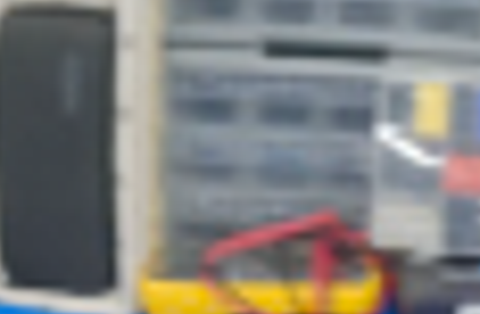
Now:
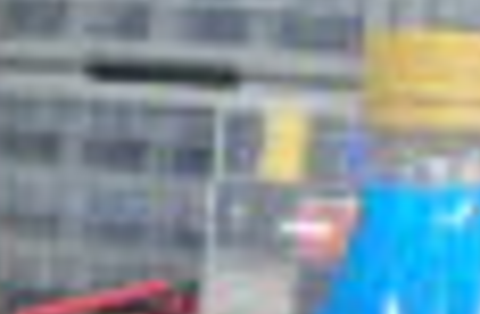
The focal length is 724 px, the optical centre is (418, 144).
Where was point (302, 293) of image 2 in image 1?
[450, 219]
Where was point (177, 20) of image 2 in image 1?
[336, 9]
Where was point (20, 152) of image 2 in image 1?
[200, 115]
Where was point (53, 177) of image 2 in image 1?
[229, 134]
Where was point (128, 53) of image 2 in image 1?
[296, 36]
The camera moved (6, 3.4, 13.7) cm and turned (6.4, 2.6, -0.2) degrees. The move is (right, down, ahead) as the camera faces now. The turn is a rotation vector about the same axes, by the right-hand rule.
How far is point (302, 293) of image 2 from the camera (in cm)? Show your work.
In image 1: (450, 219)
Lens distortion: small
With the camera's turn undone = (450, 219) rotated by (-6.4, -2.6, 0.2) degrees = (417, 302)
Parallax in x = 417 - 302 = 115 px
Pixels from centre = 417 - 418 = -1 px
Depth = (focal length * move right - pixels from centre * move ahead) / parallax = (724 * 6 - (-1) * 13.7) / 115 = (4344 - (-13.7)) / 115 = 4357.7 / 115 = 37.9 cm
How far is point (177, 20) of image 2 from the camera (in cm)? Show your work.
In image 1: (336, 9)
Lens distortion: too large to triangulate
Estimated depth ≈ 42.5 cm
